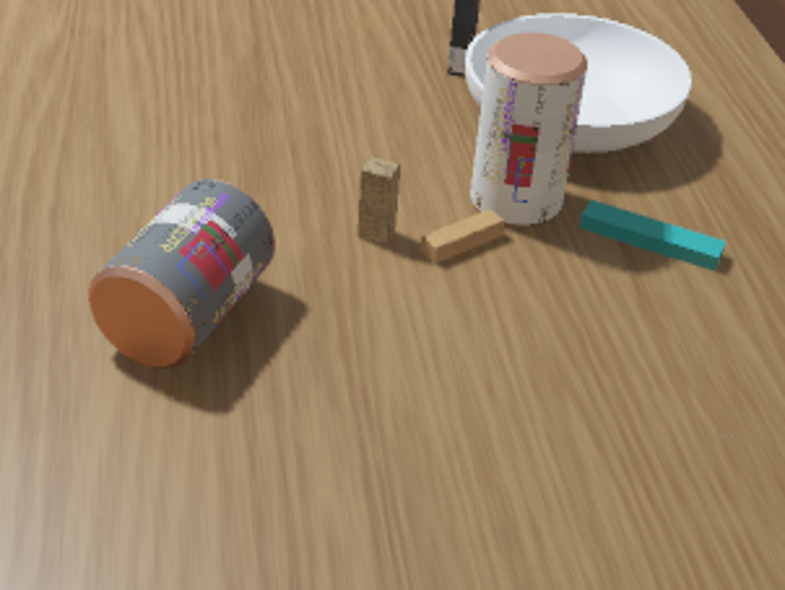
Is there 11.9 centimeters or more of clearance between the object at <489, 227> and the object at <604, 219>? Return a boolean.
False

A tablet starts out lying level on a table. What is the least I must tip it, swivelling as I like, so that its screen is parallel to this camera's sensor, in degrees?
50

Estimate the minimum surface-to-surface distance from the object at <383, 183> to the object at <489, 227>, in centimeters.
2.4

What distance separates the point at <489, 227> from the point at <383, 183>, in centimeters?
8.5

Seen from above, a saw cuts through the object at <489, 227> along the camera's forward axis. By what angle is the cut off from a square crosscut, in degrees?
36

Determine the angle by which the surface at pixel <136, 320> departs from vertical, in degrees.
0

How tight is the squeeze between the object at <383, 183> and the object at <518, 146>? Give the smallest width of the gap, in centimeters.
6.4

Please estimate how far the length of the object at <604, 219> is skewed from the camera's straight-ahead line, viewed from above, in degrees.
67

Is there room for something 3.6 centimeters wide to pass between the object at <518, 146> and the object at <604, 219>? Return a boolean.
False

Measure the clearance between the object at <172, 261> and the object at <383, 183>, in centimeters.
7.8

